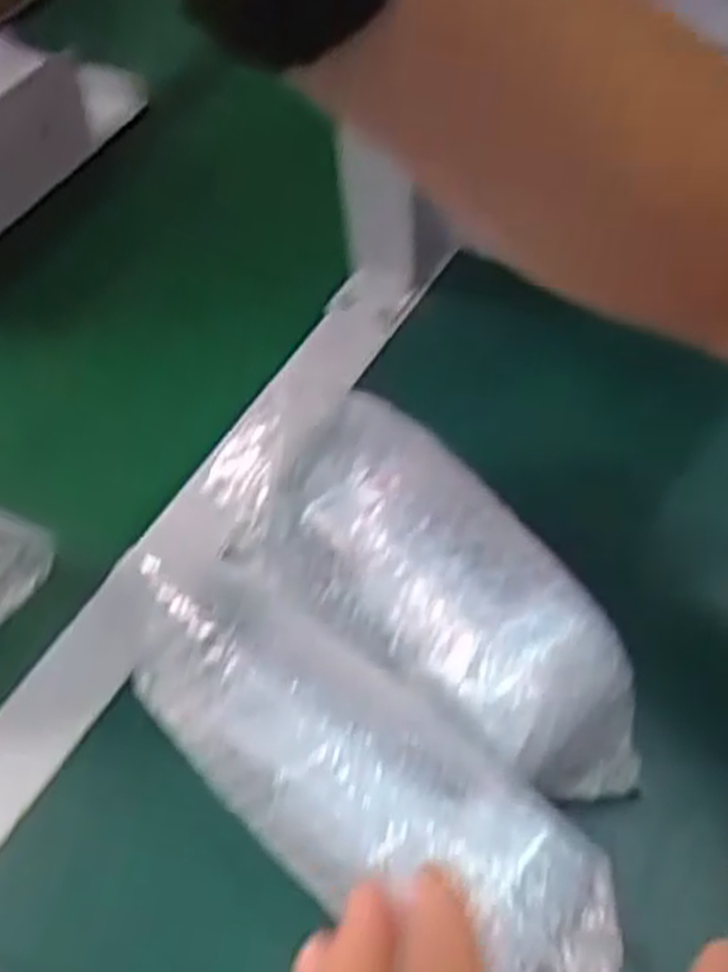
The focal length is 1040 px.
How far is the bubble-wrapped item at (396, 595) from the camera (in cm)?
41.2
